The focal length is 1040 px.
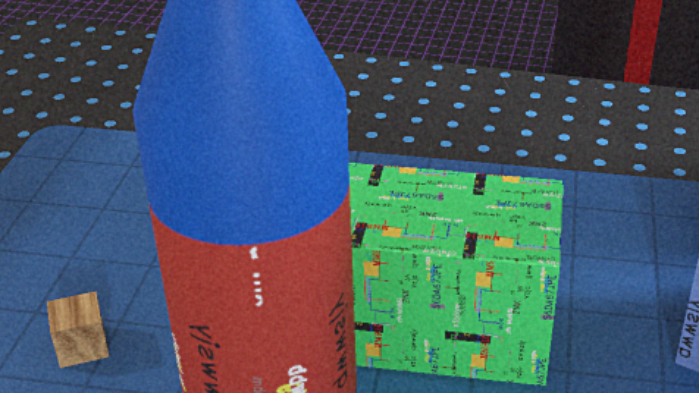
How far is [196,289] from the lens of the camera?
38.7 centimetres

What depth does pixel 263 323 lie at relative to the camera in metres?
0.39

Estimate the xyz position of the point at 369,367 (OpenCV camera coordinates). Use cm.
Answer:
(1.0, 8.7, 52.6)

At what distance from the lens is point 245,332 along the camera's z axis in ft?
1.29

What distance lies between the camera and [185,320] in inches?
15.86

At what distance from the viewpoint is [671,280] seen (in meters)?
0.57

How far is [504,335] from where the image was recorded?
1.626 ft

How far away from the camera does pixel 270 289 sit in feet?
1.25

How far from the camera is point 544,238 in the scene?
482 mm

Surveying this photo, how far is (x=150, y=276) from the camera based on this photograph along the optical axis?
1.935 feet
